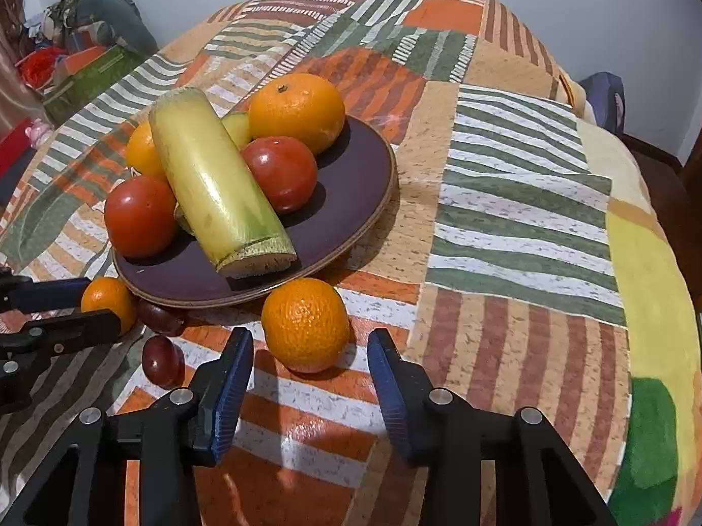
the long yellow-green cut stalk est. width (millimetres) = 36
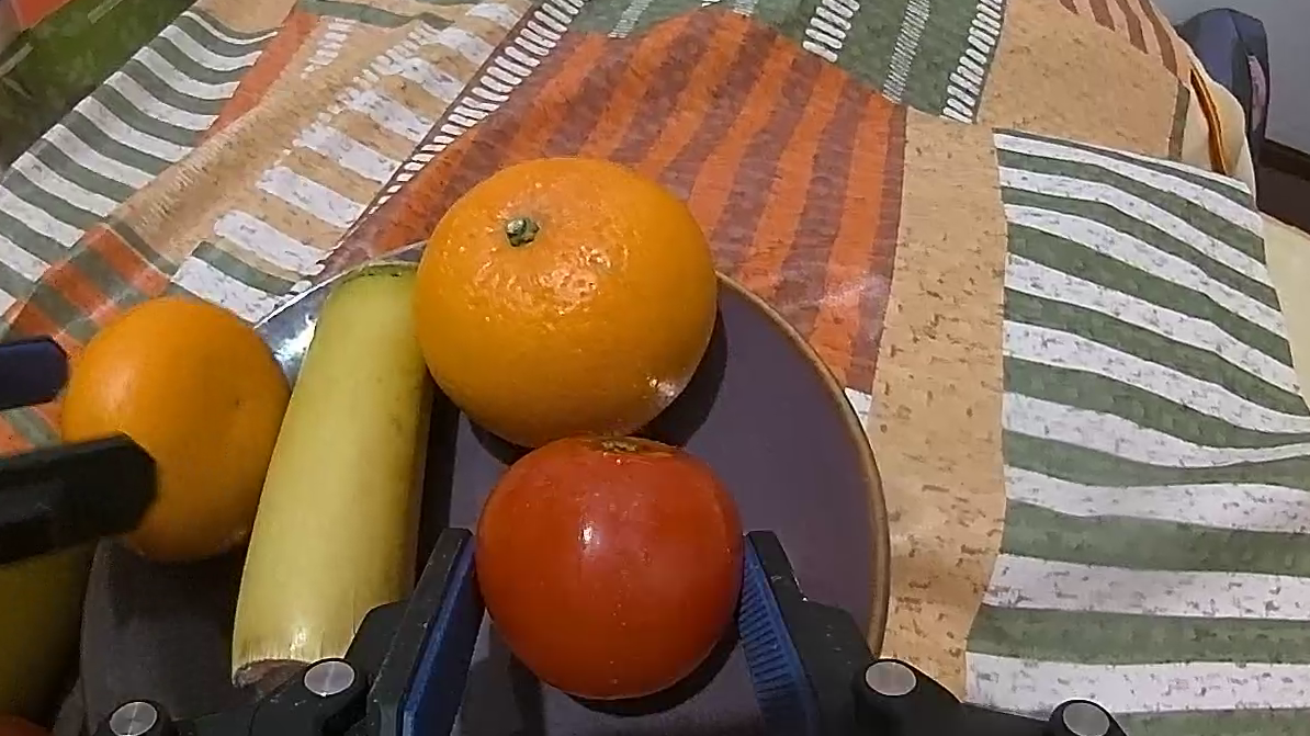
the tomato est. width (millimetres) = 42
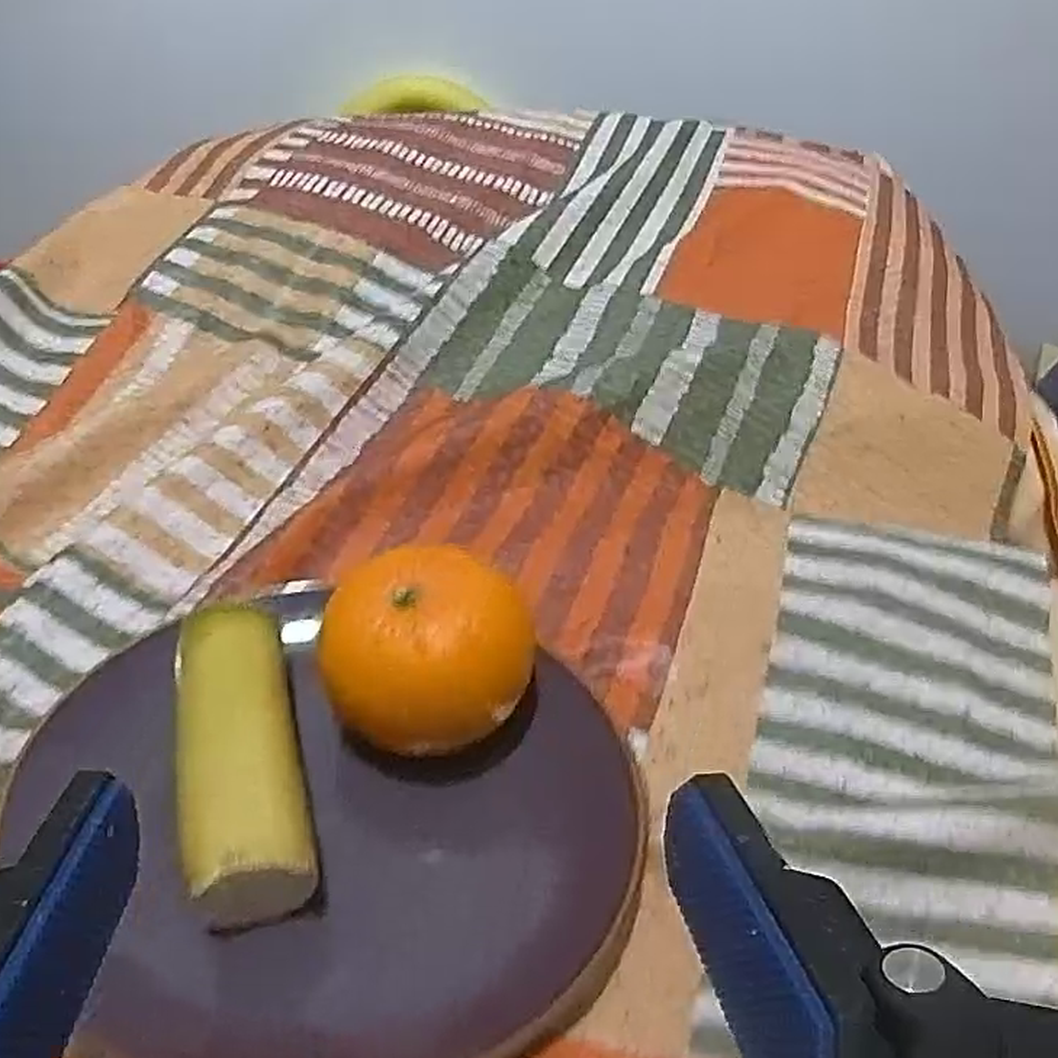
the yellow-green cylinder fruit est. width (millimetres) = 36
